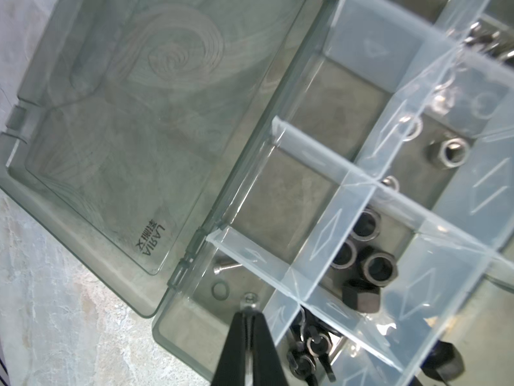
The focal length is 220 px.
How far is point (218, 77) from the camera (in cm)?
17.2
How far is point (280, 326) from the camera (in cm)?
12.3
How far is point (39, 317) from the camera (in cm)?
19.9
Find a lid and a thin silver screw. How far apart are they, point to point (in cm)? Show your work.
Lid: pixel (144, 75), depth: about 17.9 cm
Thin silver screw: pixel (219, 267), depth: about 17.5 cm
Difference in the image plane: about 16.0 cm
Depth difference = 17.9 - 17.5 = 0.4 cm
Straight-line distance = sqrt(difference in the image plane^2 + depth difference^2) = sqrt(16.0^2 + 0.4^2) = 16.0 cm
